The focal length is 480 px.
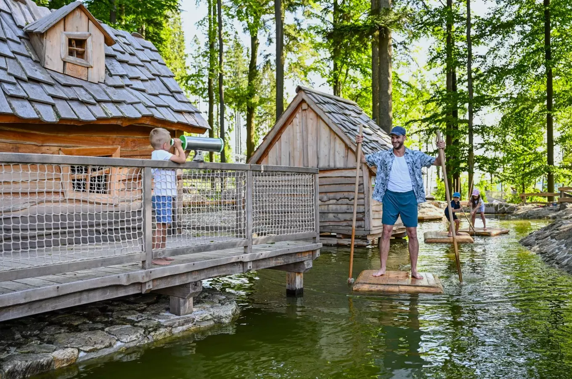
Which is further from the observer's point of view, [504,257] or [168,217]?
[504,257]

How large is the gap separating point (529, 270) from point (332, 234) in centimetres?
603

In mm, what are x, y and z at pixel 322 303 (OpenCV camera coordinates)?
(565, 1746, 7328)

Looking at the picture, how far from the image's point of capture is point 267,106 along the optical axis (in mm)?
29453

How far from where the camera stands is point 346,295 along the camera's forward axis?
7.77 meters

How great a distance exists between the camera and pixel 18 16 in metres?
8.50

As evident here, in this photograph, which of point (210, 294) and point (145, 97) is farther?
point (145, 97)

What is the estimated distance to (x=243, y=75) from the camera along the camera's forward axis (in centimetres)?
4441

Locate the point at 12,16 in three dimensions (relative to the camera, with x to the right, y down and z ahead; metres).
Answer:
(-4.82, -3.05, 8.41)

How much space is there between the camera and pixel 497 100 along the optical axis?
24.1 metres

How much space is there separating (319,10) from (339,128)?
1589cm

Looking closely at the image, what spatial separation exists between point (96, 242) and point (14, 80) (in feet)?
8.89

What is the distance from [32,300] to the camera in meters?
4.30

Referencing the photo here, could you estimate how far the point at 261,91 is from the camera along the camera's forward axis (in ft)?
90.1

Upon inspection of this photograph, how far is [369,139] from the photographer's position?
14.1 meters

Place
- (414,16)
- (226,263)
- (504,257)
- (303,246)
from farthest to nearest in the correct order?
(414,16) → (504,257) → (303,246) → (226,263)

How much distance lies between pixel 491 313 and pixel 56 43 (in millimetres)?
8014

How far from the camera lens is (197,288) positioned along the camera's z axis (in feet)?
20.2

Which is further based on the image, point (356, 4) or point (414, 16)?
point (356, 4)

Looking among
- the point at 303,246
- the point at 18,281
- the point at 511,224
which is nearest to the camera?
the point at 18,281

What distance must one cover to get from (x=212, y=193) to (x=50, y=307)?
8.08 ft

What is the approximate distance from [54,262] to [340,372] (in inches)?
116

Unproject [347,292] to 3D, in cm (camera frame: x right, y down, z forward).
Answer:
(103, 172, 800)
